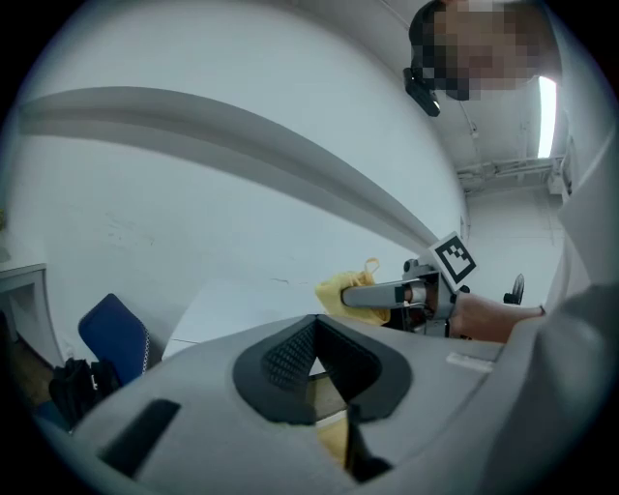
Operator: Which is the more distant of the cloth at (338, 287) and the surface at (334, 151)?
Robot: The surface at (334, 151).
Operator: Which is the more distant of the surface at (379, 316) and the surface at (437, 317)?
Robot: The surface at (379, 316).
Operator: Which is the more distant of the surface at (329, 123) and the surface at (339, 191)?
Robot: The surface at (339, 191).
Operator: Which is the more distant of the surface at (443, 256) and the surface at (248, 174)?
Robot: The surface at (248, 174).
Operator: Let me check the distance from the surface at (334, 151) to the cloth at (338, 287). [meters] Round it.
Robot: 0.52 meters.
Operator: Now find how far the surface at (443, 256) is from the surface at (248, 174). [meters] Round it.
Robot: 0.63 meters.
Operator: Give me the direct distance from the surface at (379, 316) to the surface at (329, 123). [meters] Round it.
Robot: 0.65 meters.
